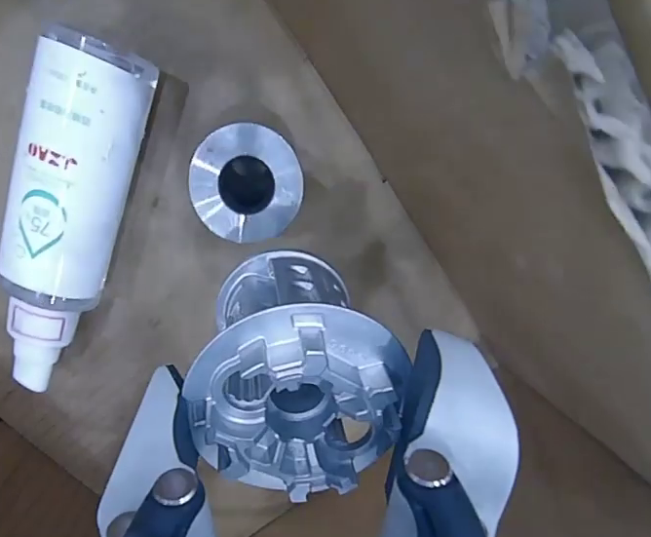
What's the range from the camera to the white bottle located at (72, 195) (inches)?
7 inches
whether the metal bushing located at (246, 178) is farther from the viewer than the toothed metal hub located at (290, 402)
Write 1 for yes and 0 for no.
1
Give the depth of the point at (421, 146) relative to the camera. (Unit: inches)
6 inches
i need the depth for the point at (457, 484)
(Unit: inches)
3 inches
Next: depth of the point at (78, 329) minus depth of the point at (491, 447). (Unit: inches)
5 inches
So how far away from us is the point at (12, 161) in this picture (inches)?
8 inches
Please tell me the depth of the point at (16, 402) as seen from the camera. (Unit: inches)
9 inches
